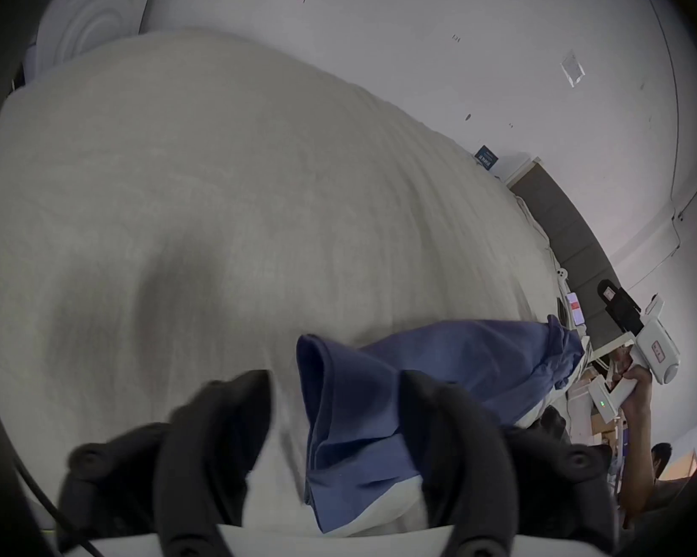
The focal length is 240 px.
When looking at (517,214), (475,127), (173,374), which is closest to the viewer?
(173,374)

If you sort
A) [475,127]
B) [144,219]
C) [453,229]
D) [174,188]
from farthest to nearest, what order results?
[475,127] > [453,229] > [174,188] > [144,219]

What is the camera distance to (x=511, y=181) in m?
1.280

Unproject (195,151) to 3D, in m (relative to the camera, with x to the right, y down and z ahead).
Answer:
(-0.148, -0.123, 0.179)

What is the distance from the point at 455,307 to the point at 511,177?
5.146ft

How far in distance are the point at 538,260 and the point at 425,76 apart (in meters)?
0.922

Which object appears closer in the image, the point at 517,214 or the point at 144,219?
the point at 144,219

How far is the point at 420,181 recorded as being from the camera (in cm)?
41.5

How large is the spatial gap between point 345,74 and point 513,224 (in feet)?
2.986

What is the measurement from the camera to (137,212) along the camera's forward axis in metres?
0.126

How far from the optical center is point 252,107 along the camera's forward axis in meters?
0.265

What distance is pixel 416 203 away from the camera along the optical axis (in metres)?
0.352

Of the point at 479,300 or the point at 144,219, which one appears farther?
the point at 479,300

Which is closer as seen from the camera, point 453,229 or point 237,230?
point 237,230

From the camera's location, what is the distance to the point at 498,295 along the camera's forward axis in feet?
1.228

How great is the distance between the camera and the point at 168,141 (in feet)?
0.547

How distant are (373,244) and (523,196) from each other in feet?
4.899

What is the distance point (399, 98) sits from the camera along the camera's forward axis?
0.889 metres

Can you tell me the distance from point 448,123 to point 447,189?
856mm

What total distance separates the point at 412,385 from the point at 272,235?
0.488ft

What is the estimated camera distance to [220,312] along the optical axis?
0.441 feet

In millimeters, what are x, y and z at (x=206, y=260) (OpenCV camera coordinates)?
(-96, -12, 144)

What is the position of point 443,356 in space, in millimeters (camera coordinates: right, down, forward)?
(90, 74, 208)
